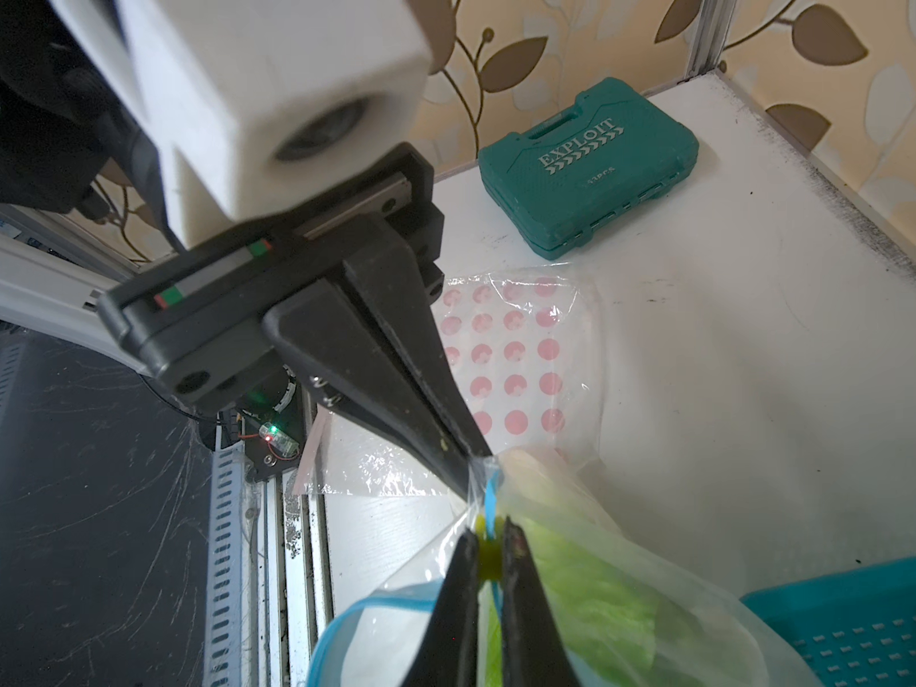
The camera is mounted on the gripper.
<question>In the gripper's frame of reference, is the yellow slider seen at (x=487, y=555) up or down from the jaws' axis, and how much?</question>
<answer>In the gripper frame, the vertical correction needed to align with the yellow slider seen at (x=487, y=555) is 7 mm up.</answer>
